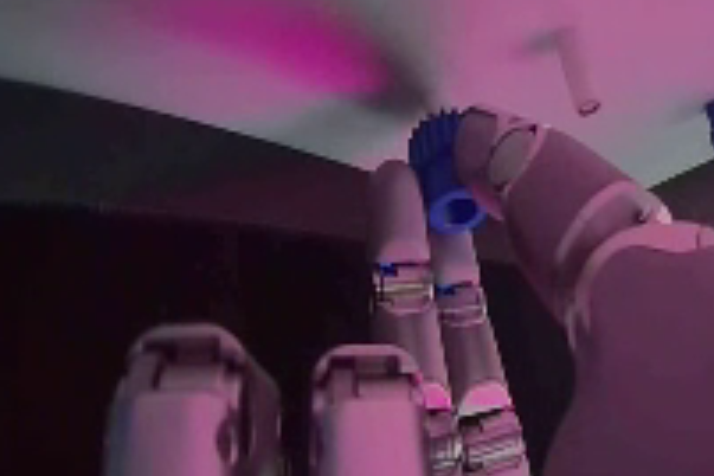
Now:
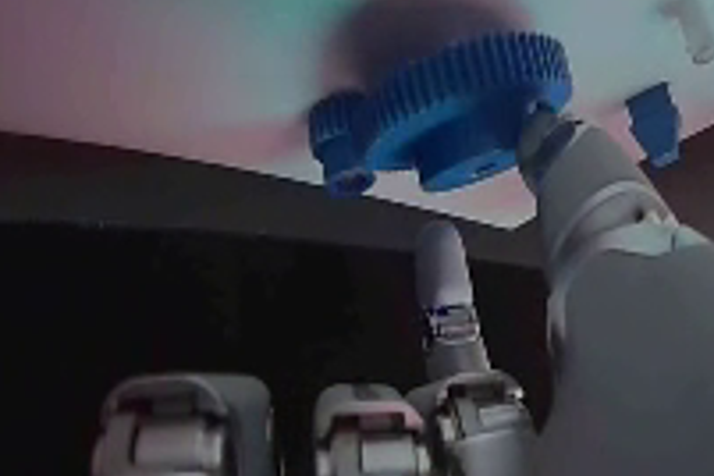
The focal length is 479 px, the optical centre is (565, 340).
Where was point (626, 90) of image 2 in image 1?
[707, 94]
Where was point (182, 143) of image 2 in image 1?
[250, 115]
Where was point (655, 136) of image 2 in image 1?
out of view
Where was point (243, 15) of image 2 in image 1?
out of view
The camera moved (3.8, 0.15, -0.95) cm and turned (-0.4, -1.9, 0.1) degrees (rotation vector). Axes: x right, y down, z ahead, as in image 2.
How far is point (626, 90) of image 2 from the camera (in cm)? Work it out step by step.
Same point in image 1: (707, 94)
Lens distortion: too large to triangulate
Depth ≈ 18.3 cm
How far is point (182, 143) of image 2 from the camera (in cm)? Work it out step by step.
Same point in image 1: (250, 115)
Lens distortion: too large to triangulate
Depth ≈ 11.0 cm
